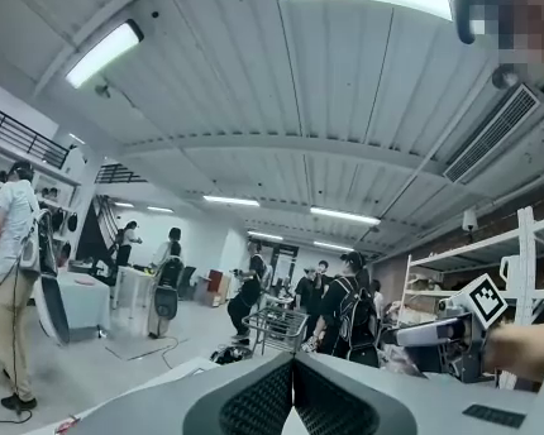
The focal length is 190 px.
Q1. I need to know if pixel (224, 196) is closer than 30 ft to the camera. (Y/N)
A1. Y

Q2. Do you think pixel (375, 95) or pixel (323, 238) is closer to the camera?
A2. Should be pixel (375, 95).

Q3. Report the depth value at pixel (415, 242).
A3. About 11.3 ft.

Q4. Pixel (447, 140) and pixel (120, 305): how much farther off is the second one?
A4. Around 4.5 ft deeper.

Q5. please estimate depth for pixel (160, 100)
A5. Close to 7.2 ft.

